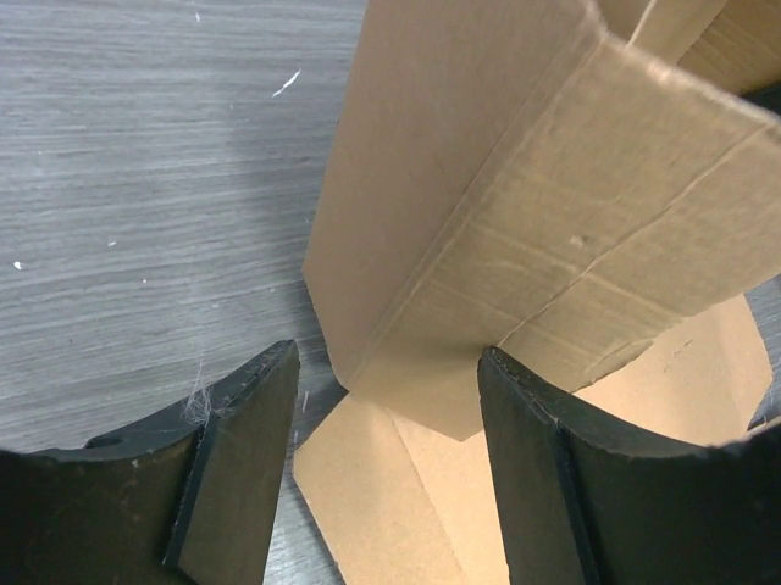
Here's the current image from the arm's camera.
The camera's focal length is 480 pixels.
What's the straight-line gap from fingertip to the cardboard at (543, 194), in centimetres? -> ~7.3 cm
